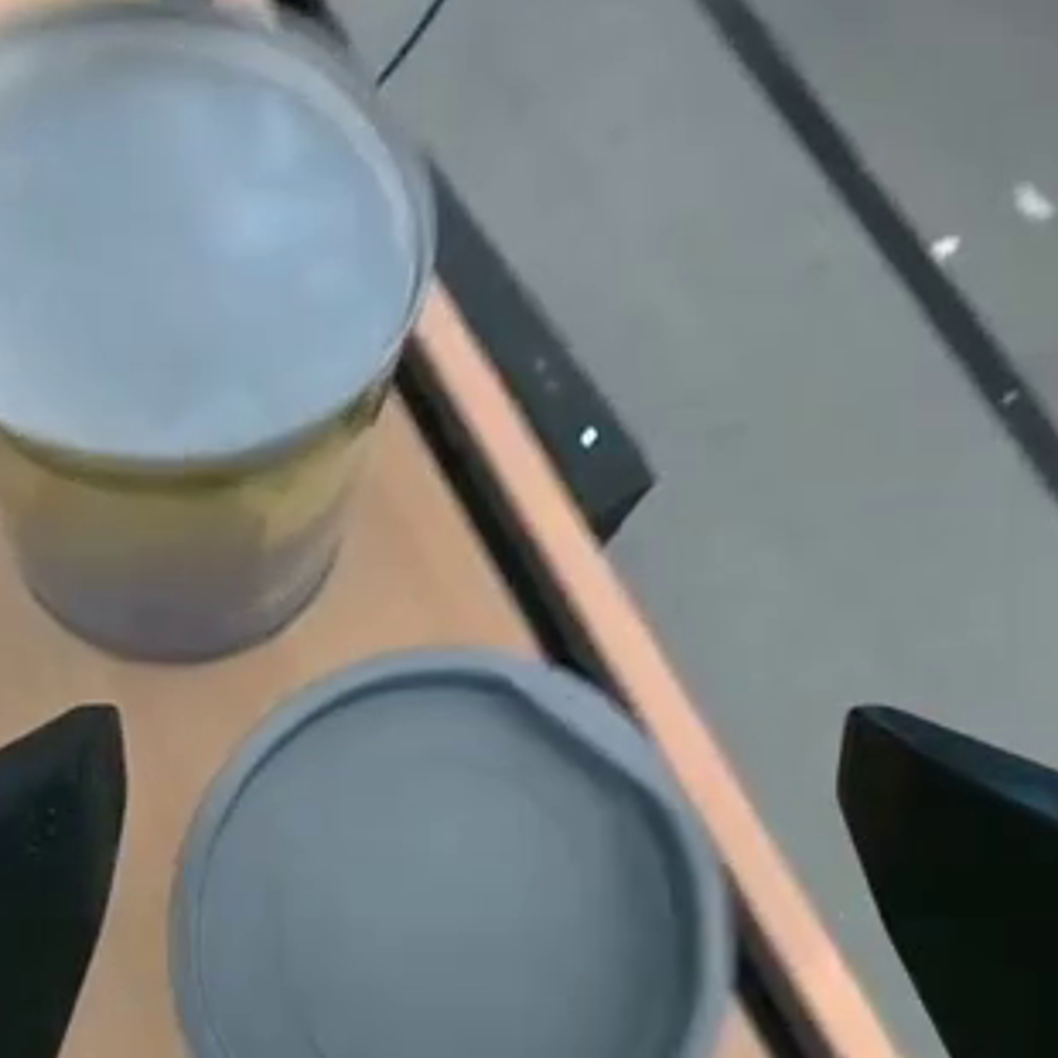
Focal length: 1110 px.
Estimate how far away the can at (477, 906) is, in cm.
13.0
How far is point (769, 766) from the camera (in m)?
1.165
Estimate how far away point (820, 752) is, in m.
1.178
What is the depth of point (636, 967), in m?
0.130
